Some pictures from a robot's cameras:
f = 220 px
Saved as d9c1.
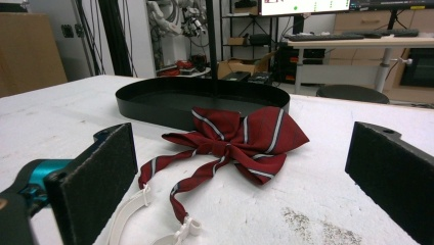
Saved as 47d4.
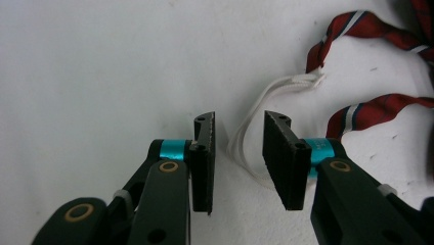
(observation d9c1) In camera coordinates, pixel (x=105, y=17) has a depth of 126.6 cm.
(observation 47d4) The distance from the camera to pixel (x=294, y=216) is 12.0 cm.
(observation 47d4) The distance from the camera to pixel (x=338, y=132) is 11.4 cm.
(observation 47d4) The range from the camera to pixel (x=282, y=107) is 12.3 cm.
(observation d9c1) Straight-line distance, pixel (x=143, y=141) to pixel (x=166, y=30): 292.5 cm.
